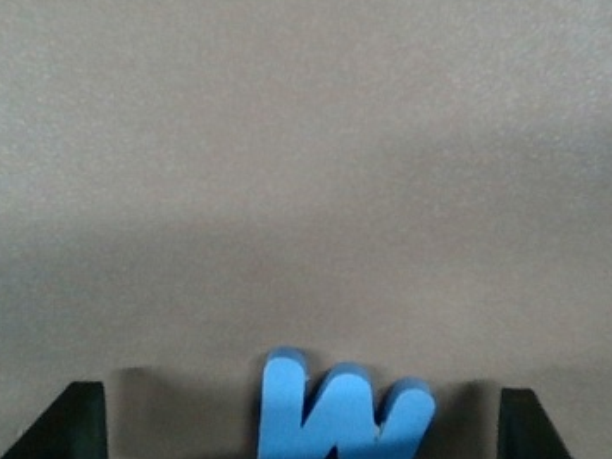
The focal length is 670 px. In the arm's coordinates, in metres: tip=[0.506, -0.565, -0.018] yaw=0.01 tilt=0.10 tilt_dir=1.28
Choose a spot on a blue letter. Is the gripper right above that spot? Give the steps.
Blue letter: pixel (376, 454)
Going straight down, the gripper lands at: (303, 420)
Gap right in the image ≈ 0.017 m
Gap up in the image ≈ -0.001 m
Image right, in the arm's axes = (cos(yaw), sin(yaw)) = (cos(0.01), sin(0.01)) = (1.000, 0.010)
Image up, in the arm's axes = (-sin(yaw), cos(yaw)) = (-0.010, 1.000)
Move = gap right × image right + gap up × image up = 0.017 × (1.000, 0.010) + (-0.001) × (-0.010, 1.000) = (0.017, -0.001) m
Target = tip + move = (0.506, -0.565) + (0.017, -0.001) = (0.523, -0.566) m
Length of the move = √(0.017² + (-0.001)²) = 0.017 m
Lined up (within 0.02 m)? 0.017 < 0.02, so yes
